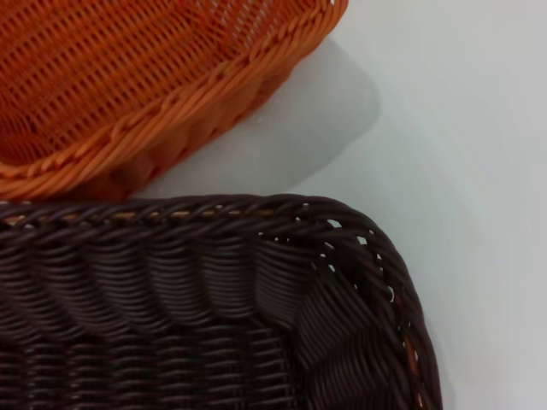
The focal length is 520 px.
what is distance between the spot at (480, 146) and the spot at (75, 323)
Answer in m. 0.259
Which one is closer to the lens, the spot at (75, 323) or the spot at (480, 146), in this image? spot at (75, 323)
From the camera, how far is the spot at (246, 388)? Answer in m. 0.264
